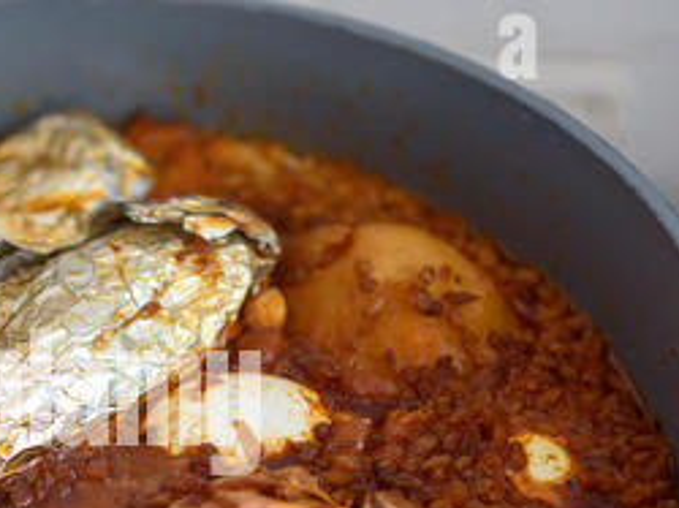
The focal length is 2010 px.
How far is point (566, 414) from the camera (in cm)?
51.7
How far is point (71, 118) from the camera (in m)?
0.594
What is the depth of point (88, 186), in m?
0.568
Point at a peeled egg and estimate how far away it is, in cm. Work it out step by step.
Pixel: (234, 416)
Edges: (148, 419), (327, 414)
Size in pixels = sqrt((327 - 148)^2 + (419 - 414)^2) = 179 px
Physical size ≈ 4.5 cm
Depth = focal length * physical size / size in pixels = 2010 * 4.5 / 179 = 50.5 cm
